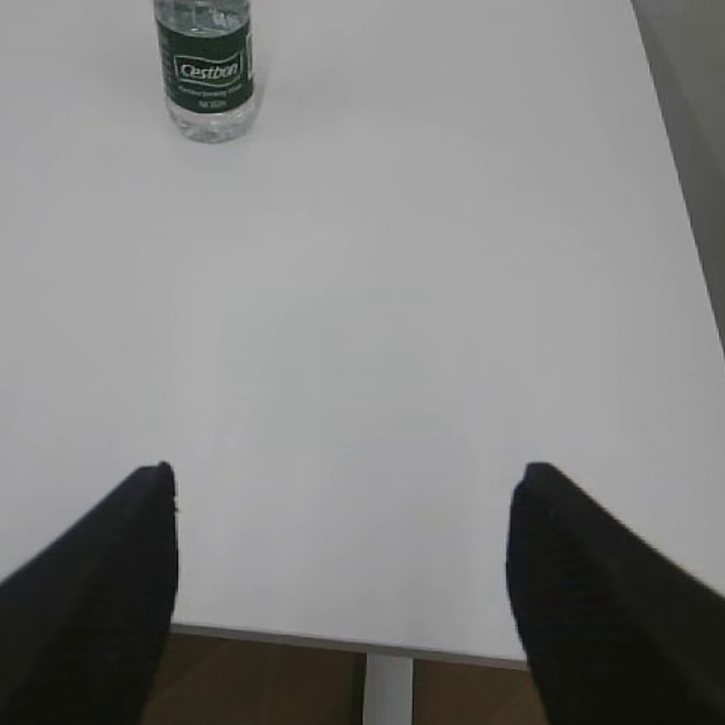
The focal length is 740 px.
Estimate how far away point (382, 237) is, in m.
0.460
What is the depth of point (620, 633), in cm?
7.9
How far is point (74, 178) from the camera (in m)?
0.470
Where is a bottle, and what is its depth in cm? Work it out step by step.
Pixel: (203, 33)
Edges: (163, 73), (252, 66)
Span in the image = √((252 − 163)² + (73 − 66)²) = 89 px
Physical span ≈ 5.5 cm
Distance = focal length × physical span / span in the image = 740 × 5.5 / 89 = 45.7 cm
